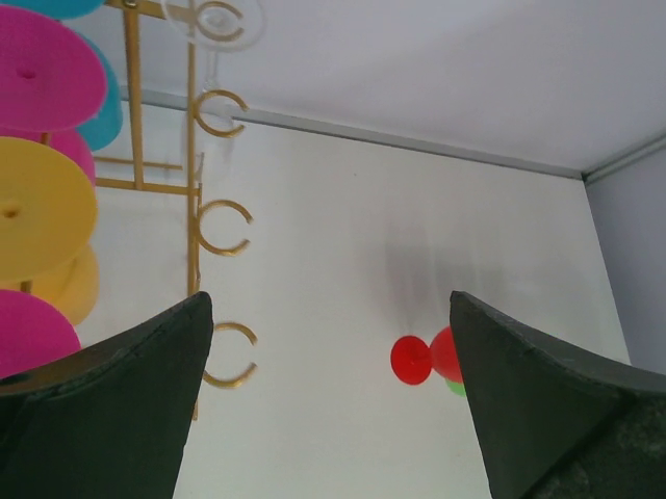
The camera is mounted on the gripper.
* **the surface at (97,322) to the surface at (412,429) dist:** 45.7 centimetres
* **the surface at (633,143) range from camera:** 85.6 centimetres
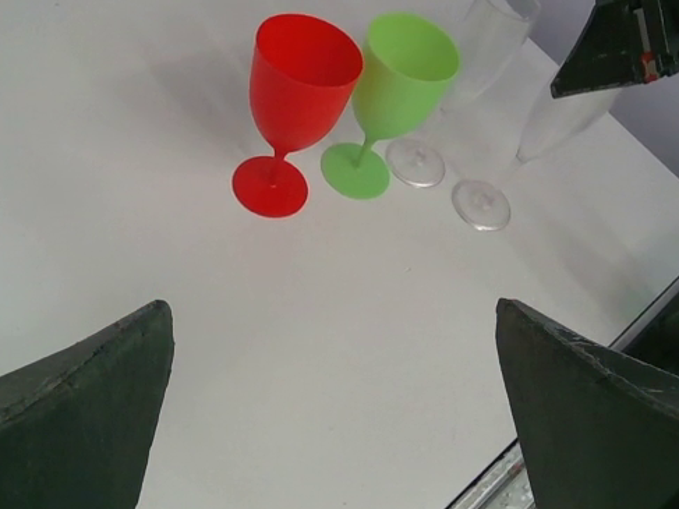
* **the surface at (11,46) to the surface at (470,409) dist:** 56.6 centimetres
* **the surface at (268,465) range from camera:** 40.4 centimetres
